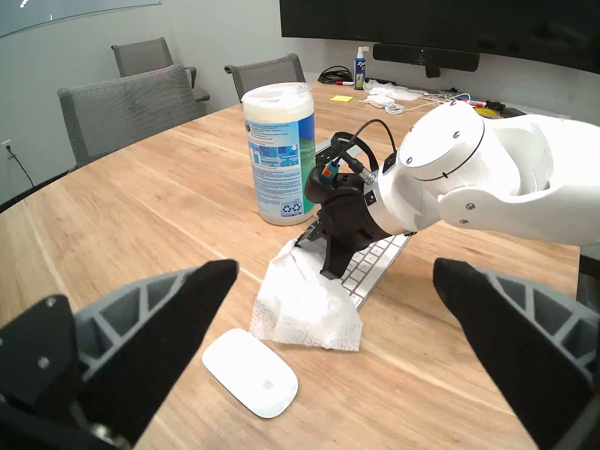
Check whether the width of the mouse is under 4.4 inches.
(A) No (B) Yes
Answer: B
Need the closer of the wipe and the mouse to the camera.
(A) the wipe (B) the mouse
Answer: B
